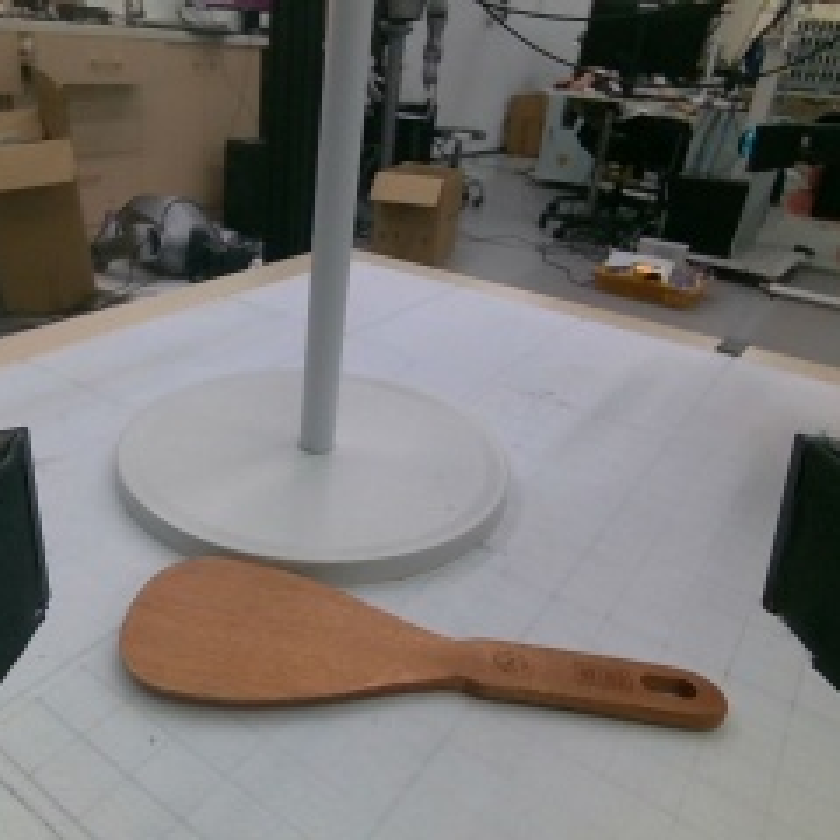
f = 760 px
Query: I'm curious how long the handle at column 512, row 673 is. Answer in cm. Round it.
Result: 9 cm
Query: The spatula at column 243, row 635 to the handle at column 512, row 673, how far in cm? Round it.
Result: 10 cm
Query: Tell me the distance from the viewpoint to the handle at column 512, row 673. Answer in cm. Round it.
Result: 27 cm
